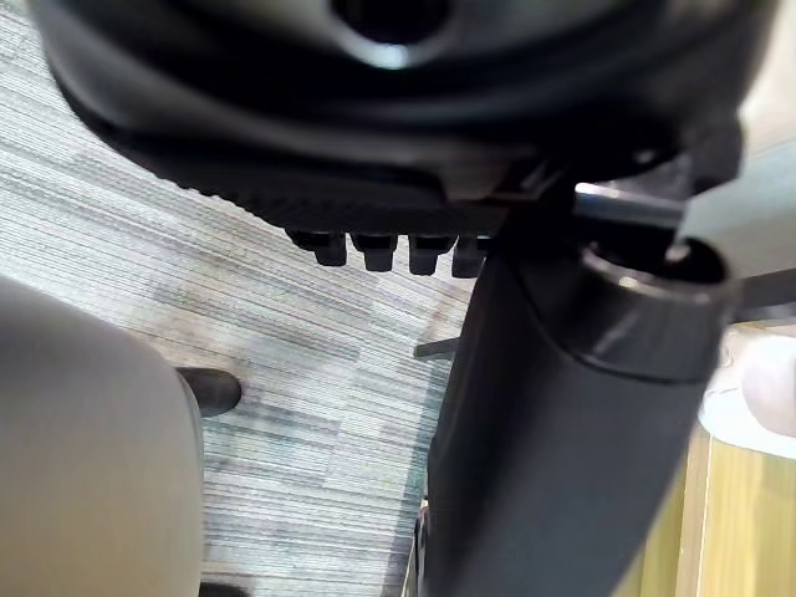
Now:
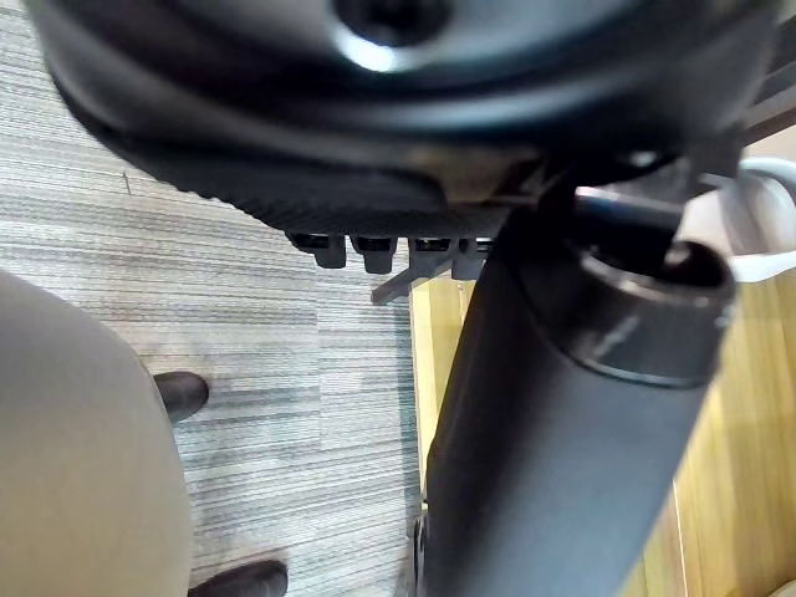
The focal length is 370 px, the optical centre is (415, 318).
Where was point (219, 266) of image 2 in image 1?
[289, 286]
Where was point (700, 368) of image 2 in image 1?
on the gripper
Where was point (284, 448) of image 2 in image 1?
[289, 473]
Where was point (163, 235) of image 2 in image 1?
[251, 246]
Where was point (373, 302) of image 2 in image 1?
[415, 356]
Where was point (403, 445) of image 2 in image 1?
[402, 507]
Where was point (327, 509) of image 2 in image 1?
[309, 549]
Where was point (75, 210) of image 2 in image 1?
[185, 204]
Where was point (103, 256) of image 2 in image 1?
[194, 250]
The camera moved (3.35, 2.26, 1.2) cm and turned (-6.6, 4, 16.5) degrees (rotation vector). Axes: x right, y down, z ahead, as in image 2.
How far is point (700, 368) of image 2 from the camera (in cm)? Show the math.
In image 1: it moves with the camera, so can't triangulate
Estimated depth ≈ 4.2 cm
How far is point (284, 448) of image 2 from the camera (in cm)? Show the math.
In image 1: (289, 473)
Lens distortion: small
With the camera's turn undone = (289, 473) rotated by (6.6, -4, -16.5) degrees = (309, 460)
Shift in x = 309 − 284 = 25 px
Pixels from centre = 309 − 415 = -106 px
Depth = (focal length × move right − pixels from centre × move ahead) ÷ shift = (370 × 3.35 − (-106) × 1.2) ÷ 25 = (1239.5 − (-127.2)) ÷ 25 = 1366.7 ÷ 25 = 54.7 cm
